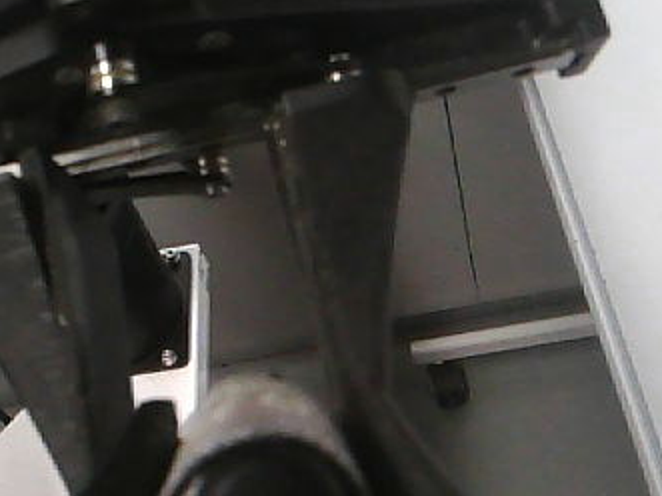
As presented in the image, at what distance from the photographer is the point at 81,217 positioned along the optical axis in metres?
0.17

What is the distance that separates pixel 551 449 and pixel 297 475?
122.3 centimetres

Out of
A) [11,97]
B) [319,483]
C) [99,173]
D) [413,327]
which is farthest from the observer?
[413,327]

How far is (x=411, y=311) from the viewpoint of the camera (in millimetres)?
1288

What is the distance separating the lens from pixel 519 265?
1.22 metres

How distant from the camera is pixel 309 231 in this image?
163 millimetres

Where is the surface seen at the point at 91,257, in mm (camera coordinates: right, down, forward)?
(-42, 2, 171)

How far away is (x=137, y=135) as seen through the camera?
6.92 inches

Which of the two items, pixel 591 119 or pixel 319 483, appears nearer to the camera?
pixel 319 483

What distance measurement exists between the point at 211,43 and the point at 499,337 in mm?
1181

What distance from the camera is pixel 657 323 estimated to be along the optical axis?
0.54 m

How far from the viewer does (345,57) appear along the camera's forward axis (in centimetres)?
17.8

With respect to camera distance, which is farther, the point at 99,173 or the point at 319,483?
the point at 99,173

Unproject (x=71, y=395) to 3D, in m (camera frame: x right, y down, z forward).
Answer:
(-0.042, 0.024, 0.158)

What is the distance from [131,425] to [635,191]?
511 millimetres

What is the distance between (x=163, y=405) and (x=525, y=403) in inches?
48.67

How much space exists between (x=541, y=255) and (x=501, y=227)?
7.7 cm

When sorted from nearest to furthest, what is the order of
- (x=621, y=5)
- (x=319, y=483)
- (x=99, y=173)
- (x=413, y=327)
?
1. (x=319, y=483)
2. (x=99, y=173)
3. (x=621, y=5)
4. (x=413, y=327)

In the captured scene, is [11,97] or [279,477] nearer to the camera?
[279,477]

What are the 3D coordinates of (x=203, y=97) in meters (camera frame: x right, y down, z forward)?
(-0.023, -0.027, 0.172)

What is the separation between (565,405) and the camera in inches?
50.91

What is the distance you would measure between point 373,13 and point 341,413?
0.08m

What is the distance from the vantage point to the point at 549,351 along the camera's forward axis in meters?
1.34
